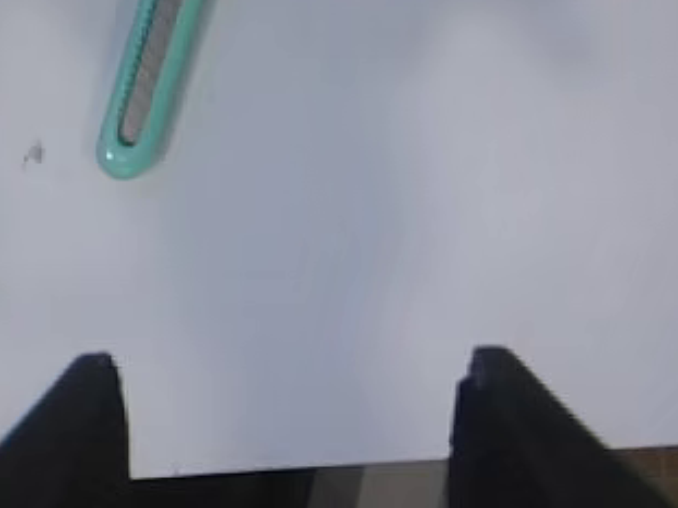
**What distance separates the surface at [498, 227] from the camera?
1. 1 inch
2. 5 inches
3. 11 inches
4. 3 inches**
3

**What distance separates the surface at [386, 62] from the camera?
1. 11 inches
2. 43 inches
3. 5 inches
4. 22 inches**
1

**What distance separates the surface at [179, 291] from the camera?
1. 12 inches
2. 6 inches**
1

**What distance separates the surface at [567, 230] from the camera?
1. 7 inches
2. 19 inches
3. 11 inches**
3

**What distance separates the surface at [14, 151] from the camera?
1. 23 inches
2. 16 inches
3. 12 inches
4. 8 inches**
3

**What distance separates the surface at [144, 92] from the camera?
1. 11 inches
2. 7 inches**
1

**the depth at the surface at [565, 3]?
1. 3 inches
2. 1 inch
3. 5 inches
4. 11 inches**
4

